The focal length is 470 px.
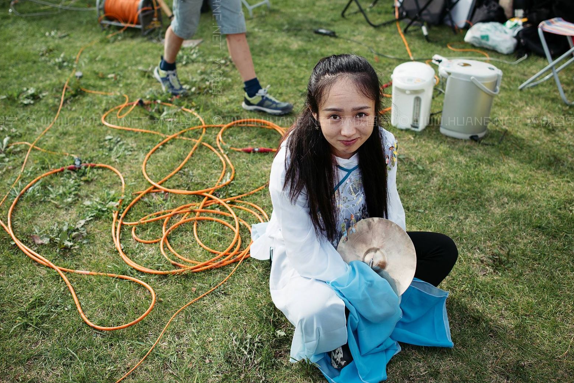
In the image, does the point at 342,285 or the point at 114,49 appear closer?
the point at 342,285

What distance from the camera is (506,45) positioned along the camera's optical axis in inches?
182

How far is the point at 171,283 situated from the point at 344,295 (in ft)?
3.33

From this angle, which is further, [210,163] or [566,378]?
[210,163]

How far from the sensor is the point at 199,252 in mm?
2651

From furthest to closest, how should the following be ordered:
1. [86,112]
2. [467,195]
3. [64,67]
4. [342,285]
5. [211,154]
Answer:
[64,67] > [86,112] > [211,154] > [467,195] > [342,285]

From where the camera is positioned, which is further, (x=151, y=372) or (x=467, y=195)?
(x=467, y=195)

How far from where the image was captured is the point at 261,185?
10.2 ft

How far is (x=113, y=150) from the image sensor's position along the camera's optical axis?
3537 millimetres

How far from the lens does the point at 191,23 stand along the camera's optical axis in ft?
11.9

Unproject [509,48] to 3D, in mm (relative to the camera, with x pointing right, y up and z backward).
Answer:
(2230, 1437, -4630)

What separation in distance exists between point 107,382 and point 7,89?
353cm

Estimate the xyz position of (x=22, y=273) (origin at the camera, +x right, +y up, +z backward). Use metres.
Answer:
(-1.39, -0.43, -2.54)

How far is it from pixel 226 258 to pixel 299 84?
2242mm

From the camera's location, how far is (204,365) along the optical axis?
6.75 feet

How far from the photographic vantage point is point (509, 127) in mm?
3566

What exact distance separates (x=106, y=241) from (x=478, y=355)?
2.03m

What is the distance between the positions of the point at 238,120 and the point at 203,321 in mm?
1965

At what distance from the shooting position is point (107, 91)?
4390 mm

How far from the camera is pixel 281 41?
17.1 ft

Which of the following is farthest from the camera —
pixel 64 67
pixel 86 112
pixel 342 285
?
pixel 64 67

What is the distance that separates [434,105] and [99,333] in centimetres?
302

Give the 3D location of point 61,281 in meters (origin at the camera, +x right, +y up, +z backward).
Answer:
(-1.16, -0.46, -2.50)
